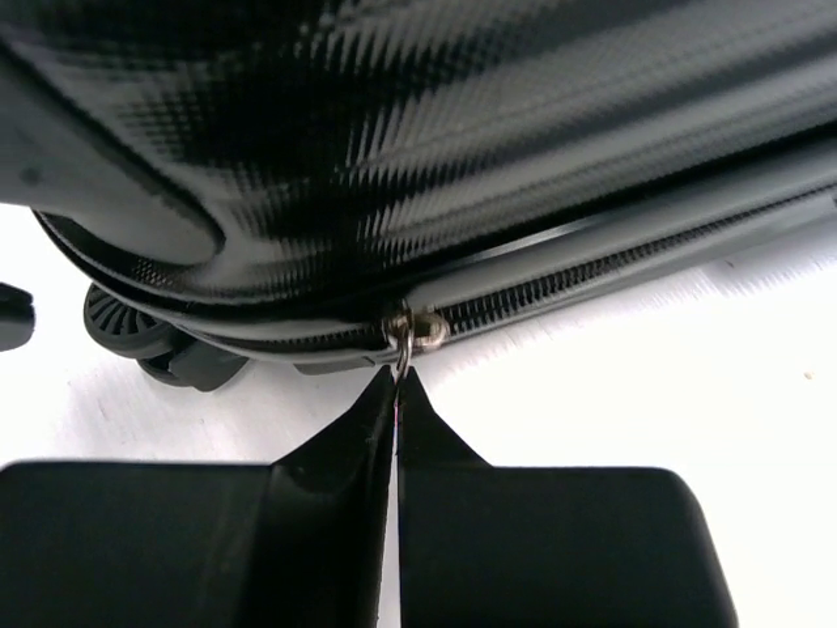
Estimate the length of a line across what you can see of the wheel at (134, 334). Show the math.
Physical size ≈ 3.7 cm
Edges: (84, 309), (168, 352)
Size in the image = √((168 - 84)² + (352 - 309)²) = 94 px
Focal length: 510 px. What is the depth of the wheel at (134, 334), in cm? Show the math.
Depth = focal length · physical size / size in the image = 510 · 3.7 / 94 = 20.1 cm
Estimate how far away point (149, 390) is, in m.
0.231
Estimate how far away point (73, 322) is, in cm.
24.1
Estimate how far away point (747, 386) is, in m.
0.214
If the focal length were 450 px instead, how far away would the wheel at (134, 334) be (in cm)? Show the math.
Depth = focal length · physical size / size in the image = 450 · 3.7 / 94 = 17.7 cm
